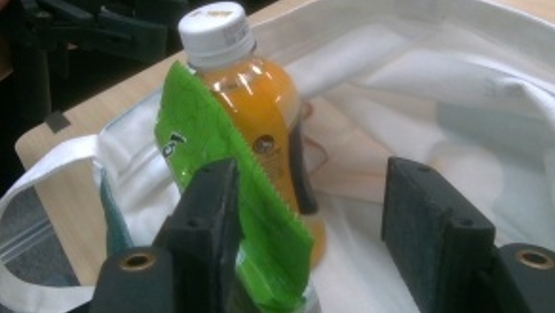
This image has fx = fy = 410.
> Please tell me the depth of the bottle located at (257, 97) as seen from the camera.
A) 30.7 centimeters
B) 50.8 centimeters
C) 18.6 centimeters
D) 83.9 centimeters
C
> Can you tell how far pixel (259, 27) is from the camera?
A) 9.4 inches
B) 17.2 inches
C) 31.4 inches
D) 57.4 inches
A
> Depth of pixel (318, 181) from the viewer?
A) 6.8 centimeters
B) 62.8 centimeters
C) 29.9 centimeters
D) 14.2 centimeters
C
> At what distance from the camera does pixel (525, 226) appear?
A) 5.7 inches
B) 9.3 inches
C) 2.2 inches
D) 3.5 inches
B
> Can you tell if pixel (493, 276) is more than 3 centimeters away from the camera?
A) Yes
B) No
A
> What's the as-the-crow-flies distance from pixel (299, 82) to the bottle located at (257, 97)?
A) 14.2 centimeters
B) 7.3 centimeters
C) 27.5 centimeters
B
